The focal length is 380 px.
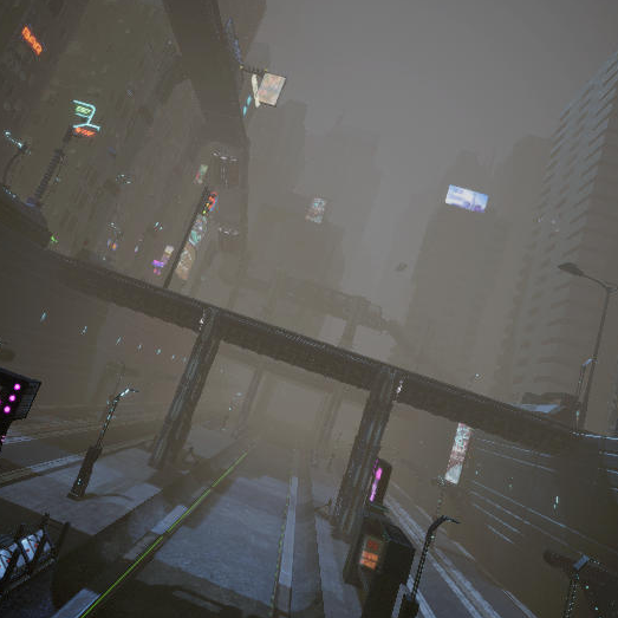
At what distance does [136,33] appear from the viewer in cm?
4488

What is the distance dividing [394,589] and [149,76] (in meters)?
59.5

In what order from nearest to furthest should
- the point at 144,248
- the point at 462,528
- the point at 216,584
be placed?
the point at 216,584 < the point at 462,528 < the point at 144,248

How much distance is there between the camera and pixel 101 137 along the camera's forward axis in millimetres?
42106

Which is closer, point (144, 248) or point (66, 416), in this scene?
point (66, 416)

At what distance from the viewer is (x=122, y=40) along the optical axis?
4464 cm

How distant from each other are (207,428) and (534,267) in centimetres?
6370

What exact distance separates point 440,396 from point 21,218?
30787 millimetres

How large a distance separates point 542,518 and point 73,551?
94.3ft

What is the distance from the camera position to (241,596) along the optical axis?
53.1 ft

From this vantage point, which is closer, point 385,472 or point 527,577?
point 385,472

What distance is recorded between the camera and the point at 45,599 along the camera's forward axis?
1126 cm

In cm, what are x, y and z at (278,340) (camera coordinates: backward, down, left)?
(-2723, 239, 232)

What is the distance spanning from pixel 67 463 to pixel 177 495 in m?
7.12

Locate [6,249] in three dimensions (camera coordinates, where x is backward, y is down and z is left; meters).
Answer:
(-23.25, -3.74, 19.46)

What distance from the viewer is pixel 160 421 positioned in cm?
4232

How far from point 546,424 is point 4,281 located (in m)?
37.1

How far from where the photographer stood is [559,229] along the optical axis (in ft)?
226

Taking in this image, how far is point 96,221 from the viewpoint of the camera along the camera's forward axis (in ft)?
122

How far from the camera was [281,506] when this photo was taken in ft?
102

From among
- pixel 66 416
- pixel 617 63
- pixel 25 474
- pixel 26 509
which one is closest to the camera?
pixel 26 509

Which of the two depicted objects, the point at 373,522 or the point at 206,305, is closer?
the point at 373,522

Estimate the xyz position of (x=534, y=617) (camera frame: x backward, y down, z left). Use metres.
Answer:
(-23.83, 19.47, -14.10)
